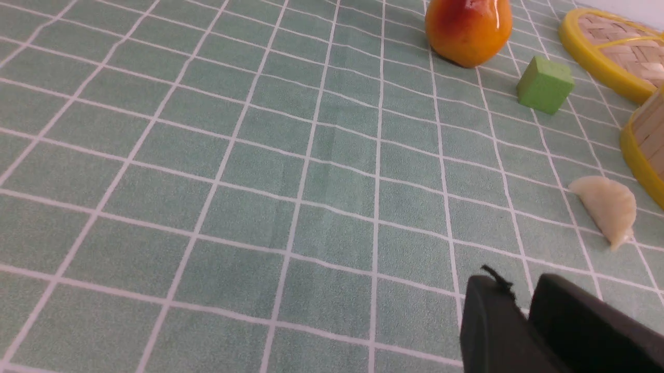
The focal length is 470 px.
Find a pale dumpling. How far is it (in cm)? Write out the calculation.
Position in the image: (607, 197)
Edges: (591, 176), (632, 236)
Span in pixels = sqrt((632 - 591)**2 + (236 - 176)**2) = 73 px
Physical span ~ 5.1 cm
Depth = focal length * physical span / span in pixels = 470 * 5.1 / 73 = 32.8 cm
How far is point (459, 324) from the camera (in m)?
0.244
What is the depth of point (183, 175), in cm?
27.0
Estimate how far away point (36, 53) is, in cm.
31.6
